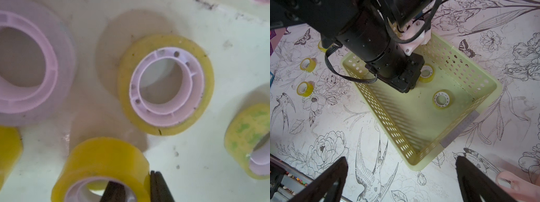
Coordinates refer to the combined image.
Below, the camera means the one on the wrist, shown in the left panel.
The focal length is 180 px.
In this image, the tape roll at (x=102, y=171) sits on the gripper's left.
